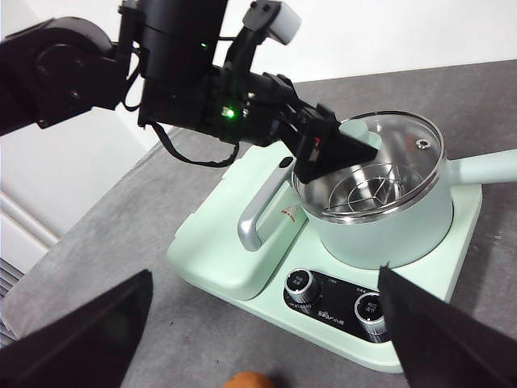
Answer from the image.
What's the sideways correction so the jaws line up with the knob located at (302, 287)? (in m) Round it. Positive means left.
-0.04
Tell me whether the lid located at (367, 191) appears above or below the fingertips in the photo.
above
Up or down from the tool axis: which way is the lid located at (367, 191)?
down
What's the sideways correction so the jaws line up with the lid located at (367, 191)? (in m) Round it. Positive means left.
-0.11
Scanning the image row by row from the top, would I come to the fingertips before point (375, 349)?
yes
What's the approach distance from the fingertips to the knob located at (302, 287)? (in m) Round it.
0.22
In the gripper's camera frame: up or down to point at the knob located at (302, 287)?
down
